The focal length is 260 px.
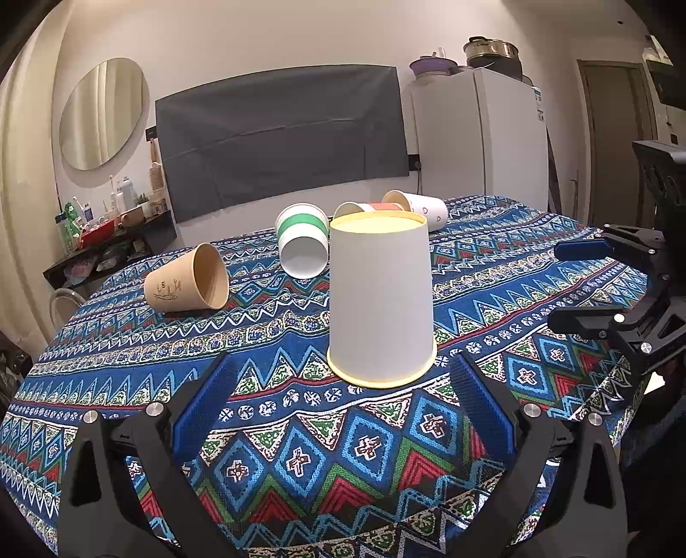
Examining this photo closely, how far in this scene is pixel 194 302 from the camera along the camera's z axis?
0.229 m

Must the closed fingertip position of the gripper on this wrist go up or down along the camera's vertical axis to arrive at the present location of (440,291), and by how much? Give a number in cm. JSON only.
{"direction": "up", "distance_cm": 2.4}

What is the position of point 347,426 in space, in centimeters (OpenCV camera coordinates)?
(0.3, 7.7, 12.5)

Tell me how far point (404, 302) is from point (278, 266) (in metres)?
0.242

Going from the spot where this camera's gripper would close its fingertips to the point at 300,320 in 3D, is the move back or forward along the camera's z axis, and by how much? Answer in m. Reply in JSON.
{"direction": "forward", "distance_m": 0.090}

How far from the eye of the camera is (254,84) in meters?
0.876

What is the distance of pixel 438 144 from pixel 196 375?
1.260 metres

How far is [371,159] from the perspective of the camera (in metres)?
1.171

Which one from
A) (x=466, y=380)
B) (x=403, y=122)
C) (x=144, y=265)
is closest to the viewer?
(x=466, y=380)

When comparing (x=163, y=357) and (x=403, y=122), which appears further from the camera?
(x=403, y=122)

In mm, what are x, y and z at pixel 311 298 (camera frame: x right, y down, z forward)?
(-31, 17, 256)

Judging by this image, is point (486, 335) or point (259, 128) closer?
point (486, 335)

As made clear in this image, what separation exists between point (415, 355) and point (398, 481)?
0.242ft

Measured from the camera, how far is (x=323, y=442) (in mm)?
117

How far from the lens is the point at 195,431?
0.067 meters

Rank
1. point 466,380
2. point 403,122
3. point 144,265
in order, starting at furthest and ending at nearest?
point 403,122 > point 144,265 > point 466,380

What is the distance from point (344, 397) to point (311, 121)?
3.854 feet

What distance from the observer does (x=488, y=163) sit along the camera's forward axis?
820 mm

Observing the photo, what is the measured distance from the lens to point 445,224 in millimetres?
391

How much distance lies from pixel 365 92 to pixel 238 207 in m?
0.811

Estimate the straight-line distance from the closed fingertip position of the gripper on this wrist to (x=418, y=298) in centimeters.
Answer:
4.8

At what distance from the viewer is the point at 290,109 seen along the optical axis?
0.968 metres

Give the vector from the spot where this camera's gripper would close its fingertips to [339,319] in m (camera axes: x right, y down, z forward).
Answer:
(-0.001, -0.013, 0.016)

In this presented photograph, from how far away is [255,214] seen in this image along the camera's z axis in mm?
1114

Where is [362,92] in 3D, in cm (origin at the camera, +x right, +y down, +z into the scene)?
(9.7, -88.8, 102.5)

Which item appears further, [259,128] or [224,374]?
[259,128]

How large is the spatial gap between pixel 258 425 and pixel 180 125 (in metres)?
1.232
